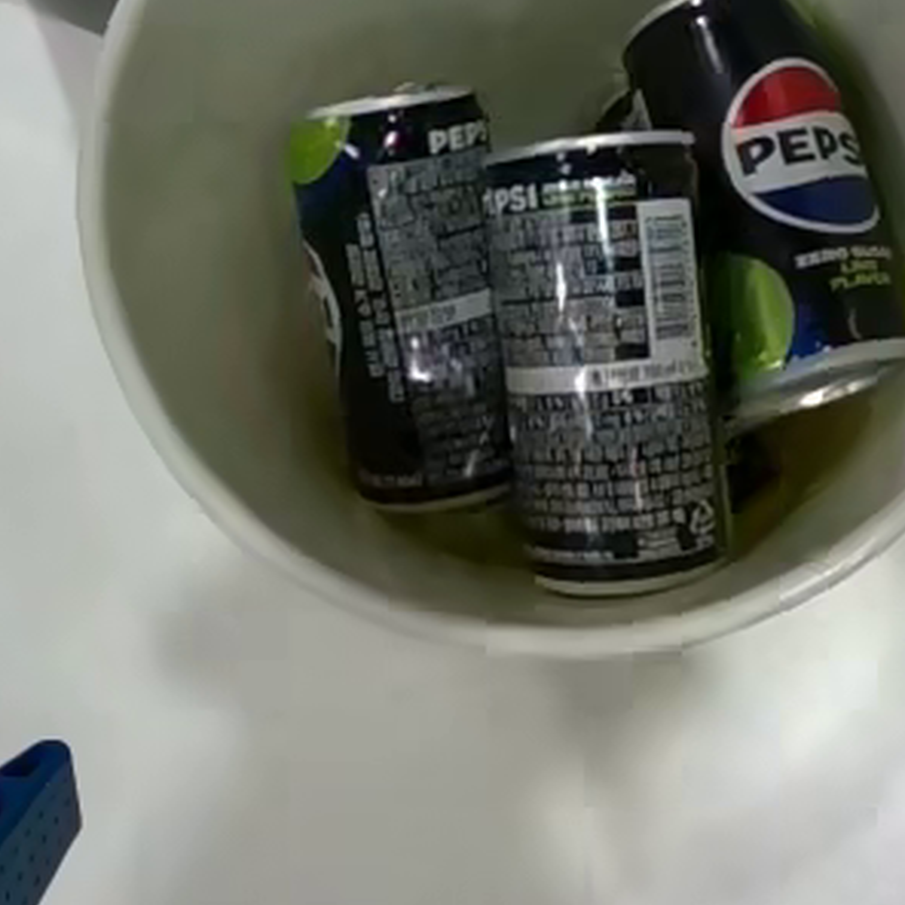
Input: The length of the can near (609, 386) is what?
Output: 102 mm
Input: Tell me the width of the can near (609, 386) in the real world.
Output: 48 mm
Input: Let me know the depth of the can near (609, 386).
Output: 274 mm
